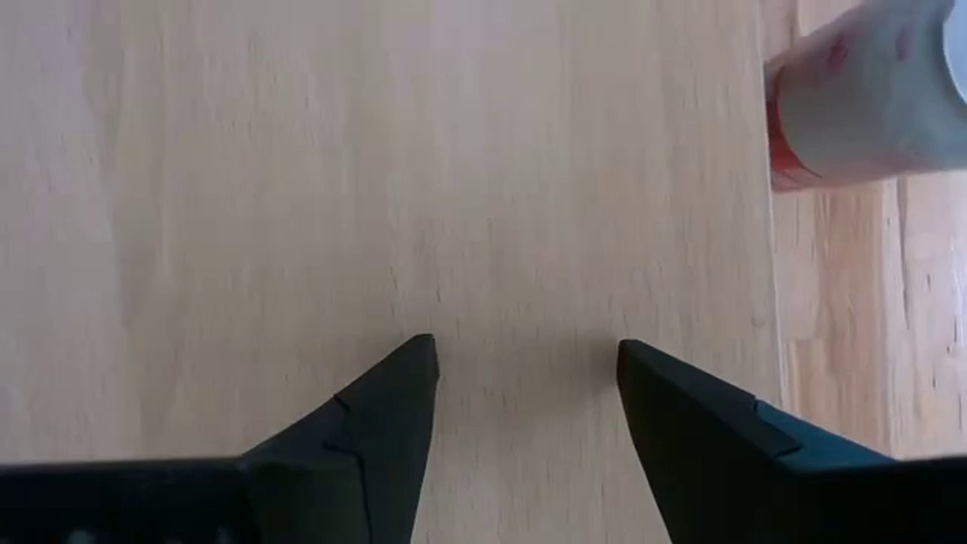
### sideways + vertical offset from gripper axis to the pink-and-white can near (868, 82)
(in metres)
right: 0.11; up: 0.06

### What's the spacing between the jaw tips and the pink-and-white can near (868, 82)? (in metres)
0.14

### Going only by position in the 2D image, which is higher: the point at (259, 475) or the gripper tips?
the gripper tips

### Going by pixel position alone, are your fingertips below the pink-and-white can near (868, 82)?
yes

